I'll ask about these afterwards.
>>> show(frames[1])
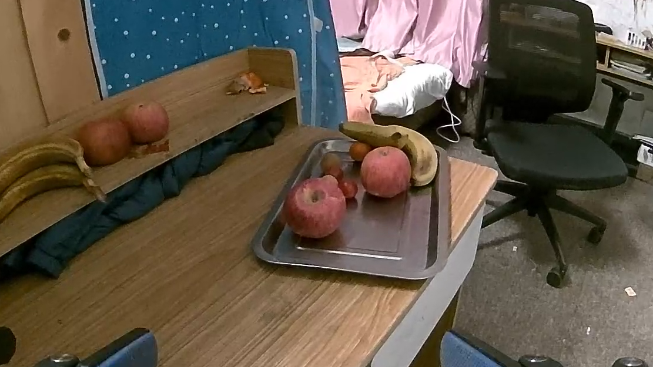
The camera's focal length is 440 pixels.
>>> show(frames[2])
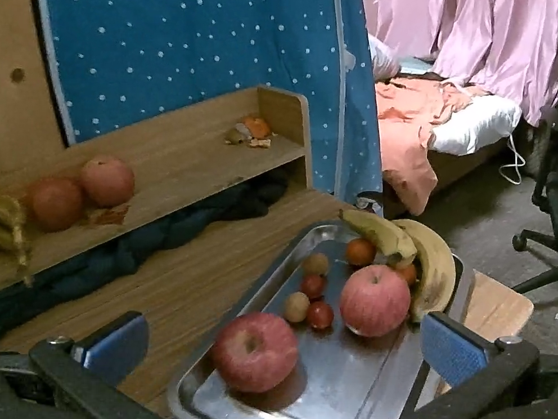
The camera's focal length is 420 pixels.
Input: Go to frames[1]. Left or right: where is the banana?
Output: left
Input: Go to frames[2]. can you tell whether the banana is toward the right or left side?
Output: right
